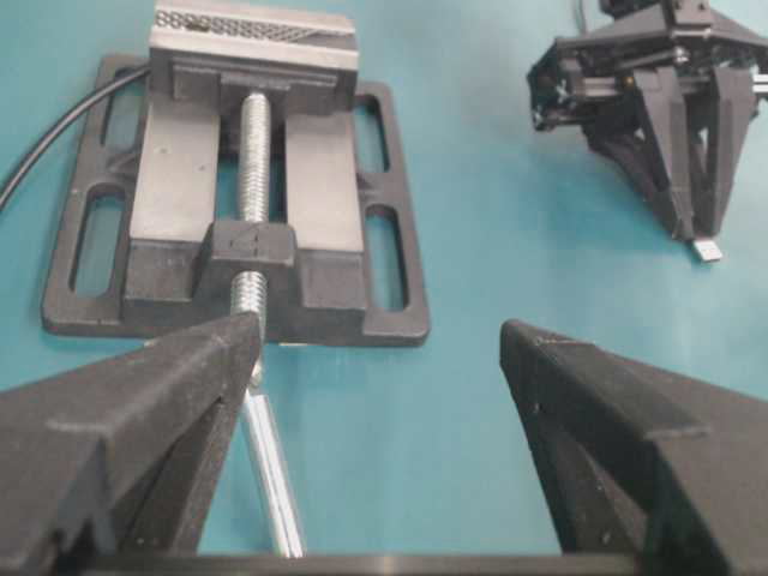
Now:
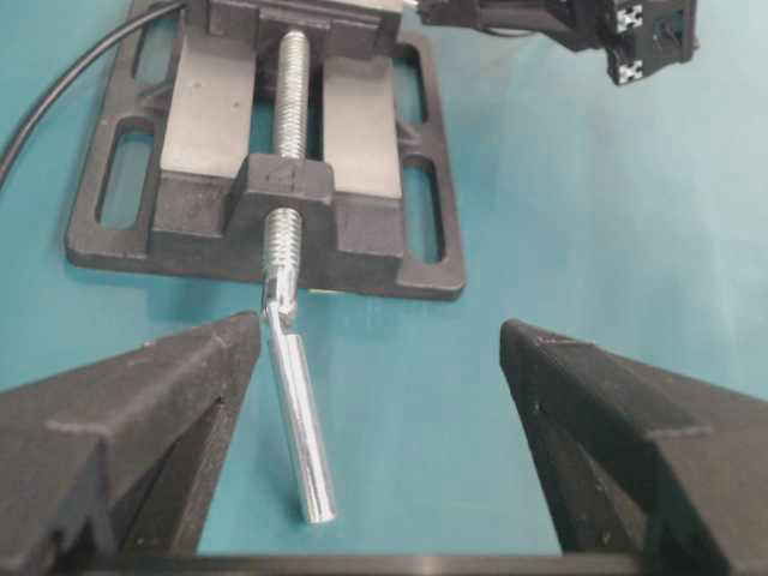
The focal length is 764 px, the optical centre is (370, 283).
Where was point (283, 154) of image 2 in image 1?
[247, 217]
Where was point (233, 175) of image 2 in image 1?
[200, 239]
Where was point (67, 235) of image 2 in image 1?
[43, 305]
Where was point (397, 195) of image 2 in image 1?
[359, 248]
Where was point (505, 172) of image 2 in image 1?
[466, 215]
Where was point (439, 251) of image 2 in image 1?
[403, 298]
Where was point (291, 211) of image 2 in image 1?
[255, 274]
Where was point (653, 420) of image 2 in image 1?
on the gripper
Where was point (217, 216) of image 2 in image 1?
[186, 281]
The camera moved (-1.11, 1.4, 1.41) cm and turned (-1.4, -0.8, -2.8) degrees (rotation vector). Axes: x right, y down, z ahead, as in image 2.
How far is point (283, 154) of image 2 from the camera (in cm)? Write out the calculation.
In image 1: (247, 217)
Lens distortion: small
Corrected for the turn = (247, 217) rotated by (1.4, 0.8, 2.8) degrees = (261, 193)
Shift in y = 193 - 154 = 39 px
Pixels from centre = 193 - 283 = -90 px
Depth = (focal length × move down - pixels from centre × move ahead) / shift = (764 × 1.4 - (-90) × 1.41) / 39 = (1069.6 - (-126.9)) / 39 = 1196.5 / 39 = 30.7 cm
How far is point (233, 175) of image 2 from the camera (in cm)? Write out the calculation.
In image 1: (200, 239)
Lens distortion: small
Corrected for the turn = (200, 239) rotated by (1.4, 0.8, 2.8) degrees = (214, 212)
Shift in y = 212 - 175 = 37 px
Pixels from centre = 212 - 283 = -71 px
Depth = (focal length × move down - pixels from centre × move ahead) / shift = (764 × 1.4 - (-71) × 1.41) / 37 = (1069.6 - (-100.11)) / 37 = 1169.71 / 37 = 31.6 cm
